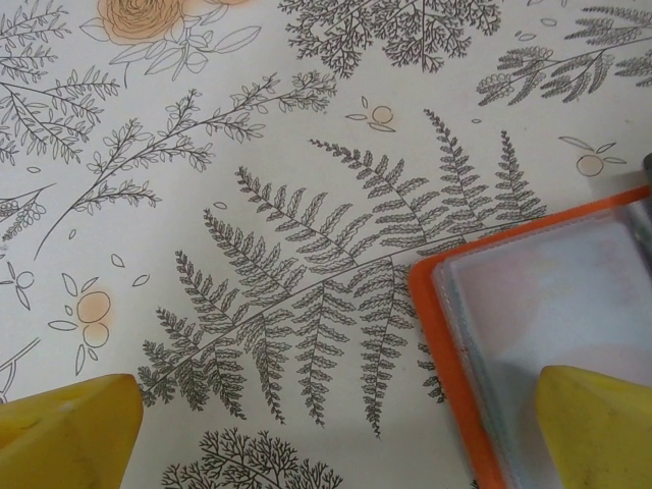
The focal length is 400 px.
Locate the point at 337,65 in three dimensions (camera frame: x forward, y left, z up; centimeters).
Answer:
(15.3, -0.3, 6.9)

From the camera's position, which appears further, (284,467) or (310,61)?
(310,61)

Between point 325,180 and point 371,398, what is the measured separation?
7.6 cm

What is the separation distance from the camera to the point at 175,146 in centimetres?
15.2

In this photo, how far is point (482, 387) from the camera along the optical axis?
122 mm

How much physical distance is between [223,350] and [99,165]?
0.09 meters

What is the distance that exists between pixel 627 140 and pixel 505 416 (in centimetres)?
10.2

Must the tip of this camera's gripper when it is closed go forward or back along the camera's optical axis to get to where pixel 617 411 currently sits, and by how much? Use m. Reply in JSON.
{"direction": "back", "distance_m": 0.025}

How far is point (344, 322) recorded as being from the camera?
0.13m

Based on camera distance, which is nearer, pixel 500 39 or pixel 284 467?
pixel 284 467

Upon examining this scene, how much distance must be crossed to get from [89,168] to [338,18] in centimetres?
11.5

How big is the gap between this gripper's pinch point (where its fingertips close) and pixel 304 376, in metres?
0.04

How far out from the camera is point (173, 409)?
0.13 metres

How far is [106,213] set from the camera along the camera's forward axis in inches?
5.87

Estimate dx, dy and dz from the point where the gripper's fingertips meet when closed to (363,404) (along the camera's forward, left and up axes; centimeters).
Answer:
(3.2, -0.9, -1.6)

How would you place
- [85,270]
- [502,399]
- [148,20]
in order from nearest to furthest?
[502,399]
[85,270]
[148,20]

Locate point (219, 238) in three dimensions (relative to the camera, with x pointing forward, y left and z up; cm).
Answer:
(14.2, 3.9, 0.2)

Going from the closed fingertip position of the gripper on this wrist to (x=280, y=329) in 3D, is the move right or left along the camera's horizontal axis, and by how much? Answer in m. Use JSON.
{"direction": "left", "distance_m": 0.018}

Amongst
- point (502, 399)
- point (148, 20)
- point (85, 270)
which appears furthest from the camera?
point (148, 20)

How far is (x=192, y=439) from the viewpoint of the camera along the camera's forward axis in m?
0.13

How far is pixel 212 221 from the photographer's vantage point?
0.473ft

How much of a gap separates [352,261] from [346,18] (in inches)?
3.85

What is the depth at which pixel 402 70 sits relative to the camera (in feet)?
0.49

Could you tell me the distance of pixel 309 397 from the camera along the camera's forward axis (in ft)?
0.42

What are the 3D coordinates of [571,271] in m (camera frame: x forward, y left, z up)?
(0.127, -0.078, -0.008)

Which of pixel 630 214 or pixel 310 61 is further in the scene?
pixel 310 61
